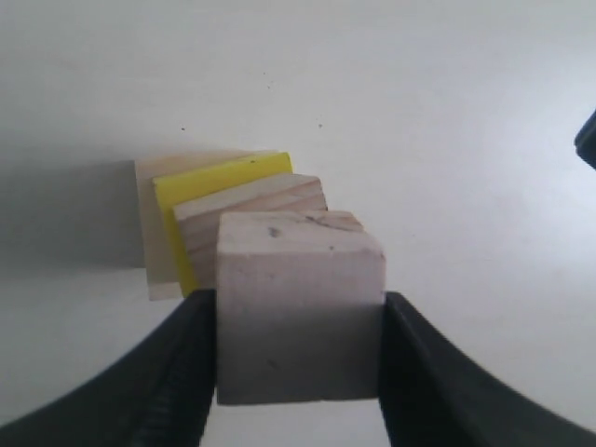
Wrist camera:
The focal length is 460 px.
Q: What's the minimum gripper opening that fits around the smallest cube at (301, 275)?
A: approximately 3.9 cm
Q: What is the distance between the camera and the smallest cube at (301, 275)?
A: approximately 10.8 cm
